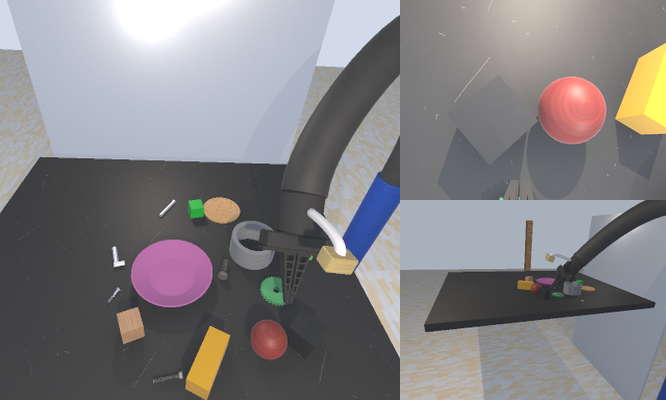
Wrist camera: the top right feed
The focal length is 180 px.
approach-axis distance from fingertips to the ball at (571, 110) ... 2.7 cm
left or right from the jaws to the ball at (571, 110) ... right
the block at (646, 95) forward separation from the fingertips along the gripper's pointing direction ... 6.6 cm
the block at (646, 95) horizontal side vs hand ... right
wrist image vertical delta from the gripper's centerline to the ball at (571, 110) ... up: 4.3 cm
